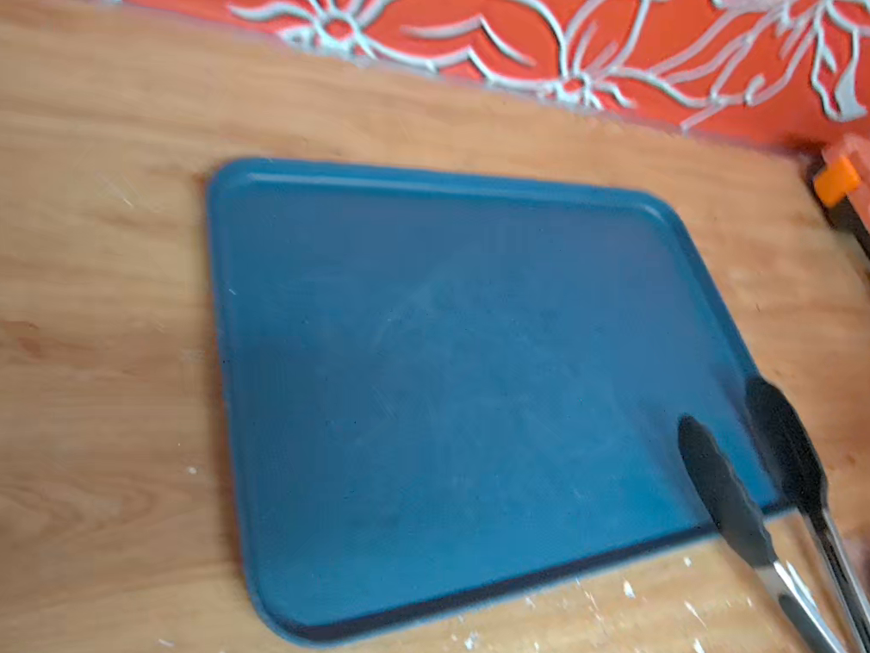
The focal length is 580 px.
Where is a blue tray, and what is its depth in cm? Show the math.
Pixel: (473, 335)
Edge pixels: (441, 174), (523, 590)
Size in the image = sqrt((523 - 441)**2 + (590 - 174)**2) = 424 px
True size ~ 27.0 cm
Depth = focal length * true size / size in the image = 580 * 27.0 / 424 = 36.9 cm
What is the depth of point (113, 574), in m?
0.244
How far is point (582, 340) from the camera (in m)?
0.404
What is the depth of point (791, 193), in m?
0.632
